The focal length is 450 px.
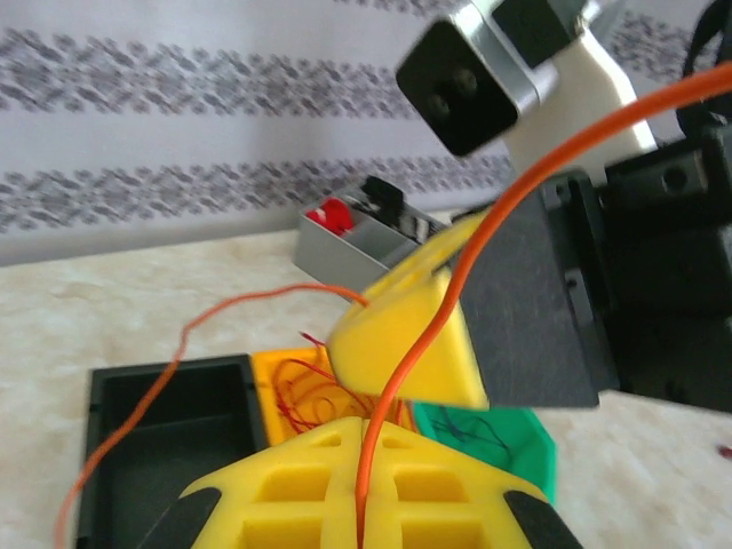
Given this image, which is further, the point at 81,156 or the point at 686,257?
the point at 81,156

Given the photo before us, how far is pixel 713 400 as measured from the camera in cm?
10.6

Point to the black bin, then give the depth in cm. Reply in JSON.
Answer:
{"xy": [173, 418], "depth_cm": 39.1}

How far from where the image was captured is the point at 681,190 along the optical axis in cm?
11.0

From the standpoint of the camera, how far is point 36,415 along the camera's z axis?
1.232 feet

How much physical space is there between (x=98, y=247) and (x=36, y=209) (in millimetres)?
80

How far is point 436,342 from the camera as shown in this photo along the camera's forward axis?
10.6 cm

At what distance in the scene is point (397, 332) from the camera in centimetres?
11.1

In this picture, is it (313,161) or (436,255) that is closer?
(436,255)

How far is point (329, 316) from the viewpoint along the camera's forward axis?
0.553 metres

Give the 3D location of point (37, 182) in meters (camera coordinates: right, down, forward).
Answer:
(-0.331, -0.099, 0.459)

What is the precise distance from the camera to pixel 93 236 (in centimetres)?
52.7

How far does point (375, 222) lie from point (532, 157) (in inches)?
16.92

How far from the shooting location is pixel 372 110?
0.620 metres

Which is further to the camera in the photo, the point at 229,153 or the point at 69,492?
the point at 229,153

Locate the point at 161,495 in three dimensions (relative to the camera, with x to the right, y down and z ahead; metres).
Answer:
(-0.155, 0.172, 0.352)

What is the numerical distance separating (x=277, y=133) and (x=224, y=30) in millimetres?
135

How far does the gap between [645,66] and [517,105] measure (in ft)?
2.344
